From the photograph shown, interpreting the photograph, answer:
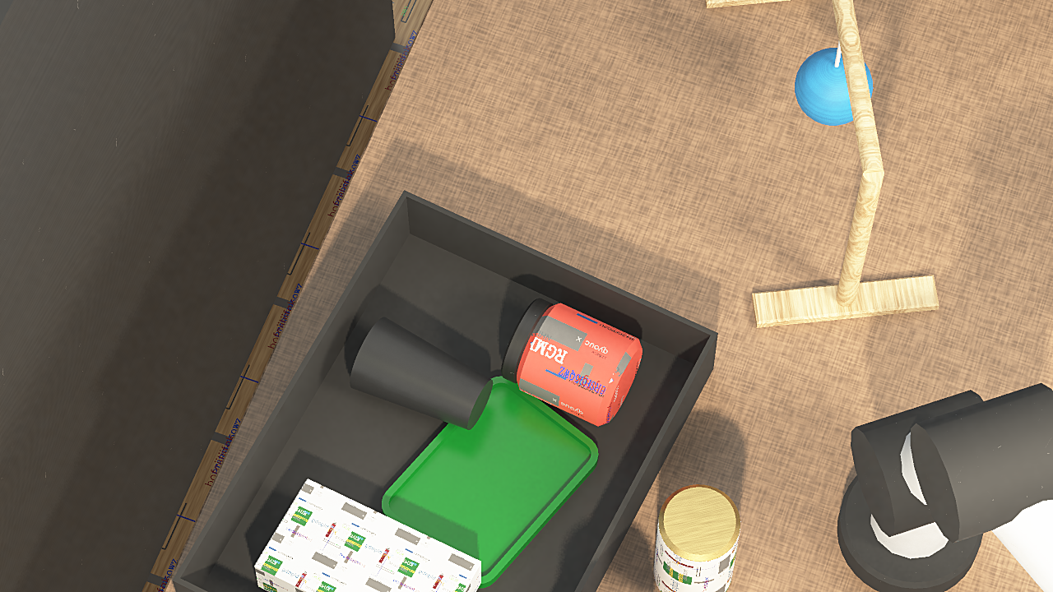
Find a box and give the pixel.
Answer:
(357, 552)

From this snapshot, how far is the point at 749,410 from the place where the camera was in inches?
99.13

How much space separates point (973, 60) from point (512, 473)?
0.583 metres

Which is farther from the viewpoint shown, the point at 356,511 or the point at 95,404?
the point at 95,404

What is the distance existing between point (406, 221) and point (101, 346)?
17.64 inches

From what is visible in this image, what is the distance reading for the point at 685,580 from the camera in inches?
93.63

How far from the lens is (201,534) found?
2.392 metres

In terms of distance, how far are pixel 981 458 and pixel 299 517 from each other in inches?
24.09

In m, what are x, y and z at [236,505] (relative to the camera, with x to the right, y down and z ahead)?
(-0.242, 0.175, 2.440)

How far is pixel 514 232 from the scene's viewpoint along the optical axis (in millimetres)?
2592

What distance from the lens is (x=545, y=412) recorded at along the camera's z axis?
2.503m

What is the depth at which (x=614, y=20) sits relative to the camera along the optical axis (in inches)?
105.69

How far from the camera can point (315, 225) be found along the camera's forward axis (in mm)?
3519

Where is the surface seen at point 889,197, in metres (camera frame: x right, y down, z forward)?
(0.323, -0.087, 2.605)

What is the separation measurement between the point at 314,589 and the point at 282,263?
3.634 ft

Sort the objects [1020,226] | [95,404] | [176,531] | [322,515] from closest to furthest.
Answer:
[322,515] < [1020,226] < [95,404] < [176,531]

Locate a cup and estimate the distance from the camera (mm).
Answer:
[419, 376], 2464 mm

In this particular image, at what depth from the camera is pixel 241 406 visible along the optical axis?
11.217 feet

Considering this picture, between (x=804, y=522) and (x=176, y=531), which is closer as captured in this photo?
(x=804, y=522)
